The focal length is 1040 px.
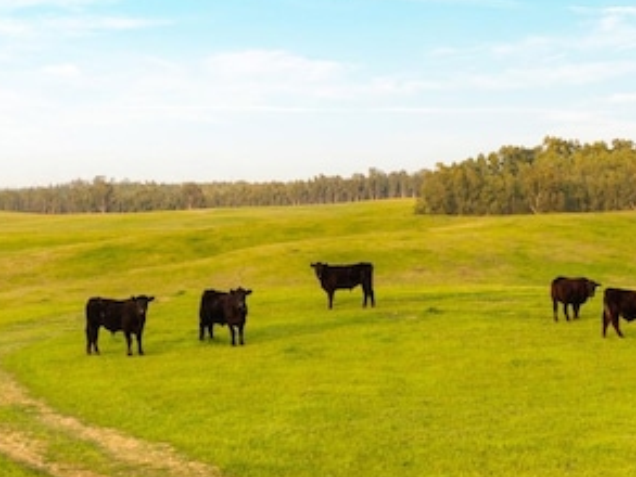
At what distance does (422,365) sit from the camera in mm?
35217

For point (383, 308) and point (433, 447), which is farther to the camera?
point (383, 308)

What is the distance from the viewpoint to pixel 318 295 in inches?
2142

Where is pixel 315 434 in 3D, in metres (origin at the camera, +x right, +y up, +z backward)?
(-0.06, -5.18, -27.21)

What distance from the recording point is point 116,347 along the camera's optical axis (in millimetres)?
43090

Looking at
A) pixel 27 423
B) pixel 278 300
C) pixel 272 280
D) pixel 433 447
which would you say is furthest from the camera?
pixel 272 280

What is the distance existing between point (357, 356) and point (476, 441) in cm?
1160

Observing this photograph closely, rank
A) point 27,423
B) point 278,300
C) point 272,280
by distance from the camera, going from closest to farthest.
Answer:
point 27,423, point 278,300, point 272,280

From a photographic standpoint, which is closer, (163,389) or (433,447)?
(433,447)

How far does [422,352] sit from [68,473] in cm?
1550

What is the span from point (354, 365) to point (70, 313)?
87.2 feet

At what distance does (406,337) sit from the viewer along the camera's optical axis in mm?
40083

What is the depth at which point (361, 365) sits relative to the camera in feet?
117

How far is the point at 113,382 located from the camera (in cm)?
3545

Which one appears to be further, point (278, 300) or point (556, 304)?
point (278, 300)

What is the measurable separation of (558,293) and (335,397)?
16.2 m

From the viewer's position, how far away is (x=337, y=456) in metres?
25.4

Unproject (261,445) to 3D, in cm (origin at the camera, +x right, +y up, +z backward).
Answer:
(-146, -536, -2667)

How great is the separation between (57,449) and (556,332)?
20479mm

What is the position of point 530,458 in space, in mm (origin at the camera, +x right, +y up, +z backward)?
(4999, -5180, -24156)

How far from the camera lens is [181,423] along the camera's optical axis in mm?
29416

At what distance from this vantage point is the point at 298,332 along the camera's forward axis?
42.3m

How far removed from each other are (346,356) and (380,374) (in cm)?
320
